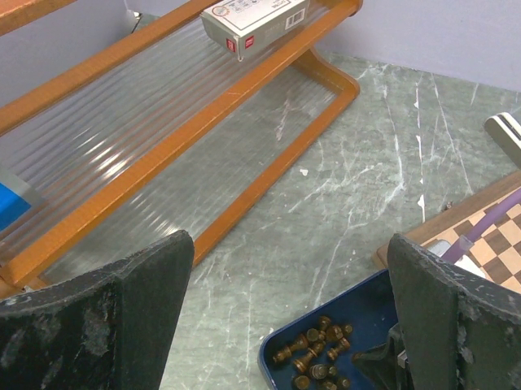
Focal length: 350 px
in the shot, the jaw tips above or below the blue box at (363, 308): Above.
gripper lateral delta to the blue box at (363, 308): 0.08 m right.
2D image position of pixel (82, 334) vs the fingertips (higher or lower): Lower.
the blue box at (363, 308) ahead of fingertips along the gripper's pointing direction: 0.09 m.
